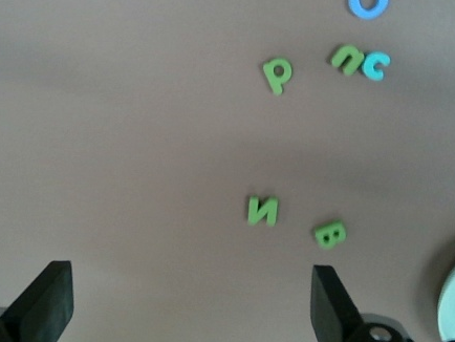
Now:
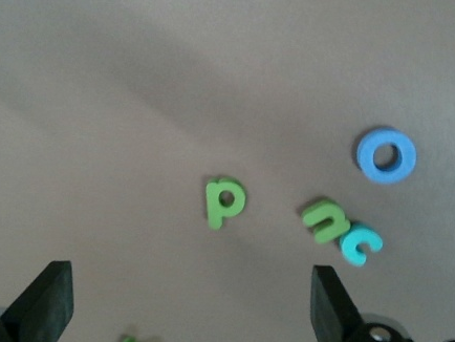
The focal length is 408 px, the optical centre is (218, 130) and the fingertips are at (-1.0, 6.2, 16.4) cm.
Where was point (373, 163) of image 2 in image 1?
[361, 7]
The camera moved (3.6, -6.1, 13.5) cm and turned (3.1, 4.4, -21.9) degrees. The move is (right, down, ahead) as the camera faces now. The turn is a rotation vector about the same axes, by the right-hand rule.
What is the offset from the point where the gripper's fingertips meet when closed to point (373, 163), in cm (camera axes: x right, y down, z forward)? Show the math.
In image 1: (361, 7)
Lens distortion: small
Without the rotation = (361, 7) rotated by (-3.1, -4.4, 21.9) degrees = (356, 87)
Disparity in y = 87 − 163 = -76 px
Pixels from centre = 87 − 130 = -43 px
Depth = (focal length × move down − pixels from centre × move ahead) ÷ disparity = (408 × (-6.1) − (-43) × 13.5) ÷ (-76) = (-2488.8 − (-580.5)) ÷ (-76) = -1908.3 ÷ (-76) = 25.1 cm
Right of the camera = (x − centre x) × depth ÷ focal length = (373 − 218) × 25.1 ÷ 408 = 9.5 cm
Down from the camera = (y − centre y) × depth ÷ focal length = (163 − 130) × 25.1 ÷ 408 = 2.0 cm
From the fingertips = (right, down, depth) − fingertips = (9.5, 2.0, 25.1) − (-1.0, 6.2, 16.4) = (10.5, -4.2, 8.7) cm
Between the fingers? no
